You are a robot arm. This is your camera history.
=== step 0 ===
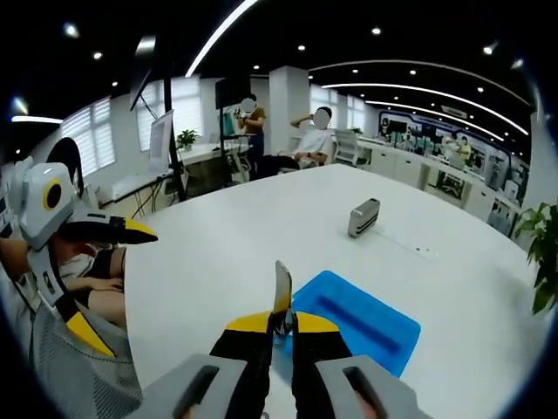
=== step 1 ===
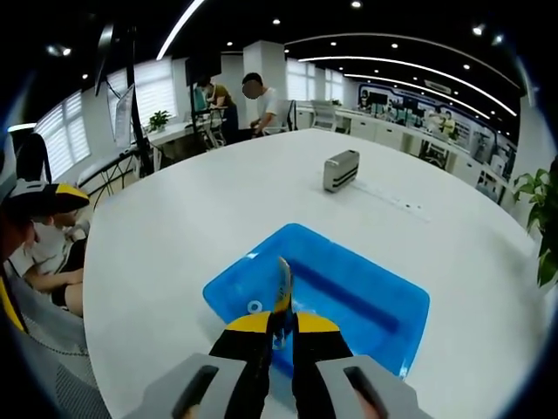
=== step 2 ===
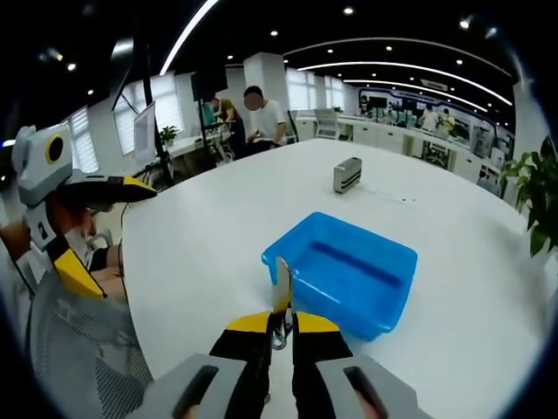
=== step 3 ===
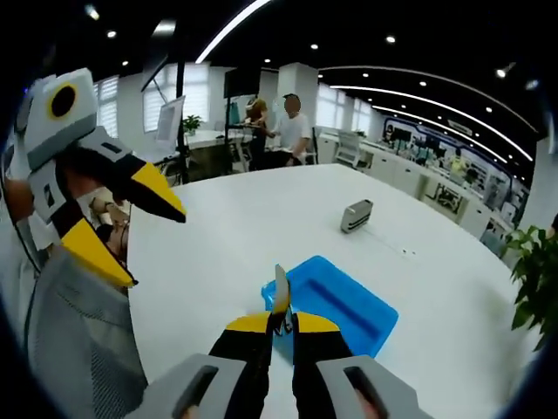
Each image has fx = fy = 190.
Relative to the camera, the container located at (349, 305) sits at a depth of twenty-six centimetres.
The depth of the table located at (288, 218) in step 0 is fifty centimetres.
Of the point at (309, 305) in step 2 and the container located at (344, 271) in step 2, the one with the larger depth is the container located at (344, 271) in step 2.
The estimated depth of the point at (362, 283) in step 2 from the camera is twenty-three centimetres.
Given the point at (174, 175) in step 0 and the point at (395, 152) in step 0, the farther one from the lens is the point at (395, 152) in step 0.
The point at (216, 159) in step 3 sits two hundred forty-one centimetres from the camera.
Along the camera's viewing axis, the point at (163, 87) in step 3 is two hundred fifty-one centimetres out.
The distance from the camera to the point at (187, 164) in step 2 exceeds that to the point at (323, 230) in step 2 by two hundred four centimetres.
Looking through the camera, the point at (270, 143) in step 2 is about one hundred ninety-two centimetres away.
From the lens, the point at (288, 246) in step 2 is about twenty-five centimetres away.
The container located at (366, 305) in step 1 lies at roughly seventeen centimetres from the camera.
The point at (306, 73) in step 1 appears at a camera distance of three hundred seventy-five centimetres.
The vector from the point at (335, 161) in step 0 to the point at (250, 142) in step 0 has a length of one hundred thirty-six centimetres.
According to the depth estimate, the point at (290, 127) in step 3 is one hundred eighty-five centimetres from the camera.
